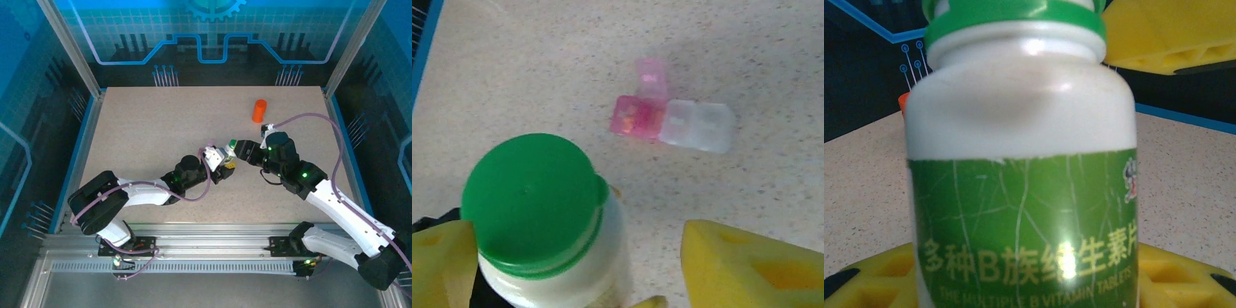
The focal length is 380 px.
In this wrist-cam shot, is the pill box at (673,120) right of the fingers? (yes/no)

Yes

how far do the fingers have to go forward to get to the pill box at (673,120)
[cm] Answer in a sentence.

The remaining forward travel before the fingers are even with the pill box at (673,120) is 22.5 cm.

